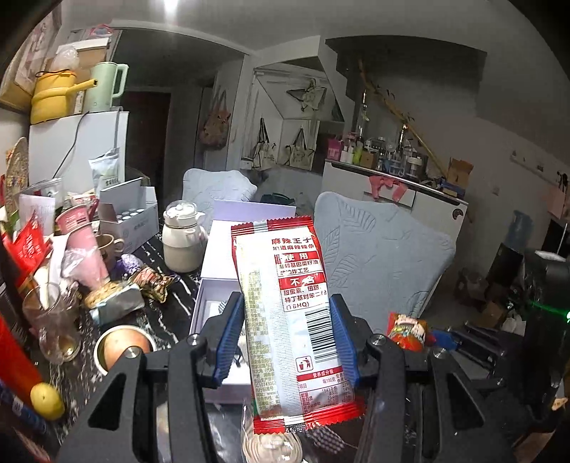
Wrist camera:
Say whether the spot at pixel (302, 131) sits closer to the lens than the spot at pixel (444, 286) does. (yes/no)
No.
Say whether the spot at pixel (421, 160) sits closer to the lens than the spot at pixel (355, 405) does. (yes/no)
No.
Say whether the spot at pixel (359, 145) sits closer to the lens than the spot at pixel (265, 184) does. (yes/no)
Yes.
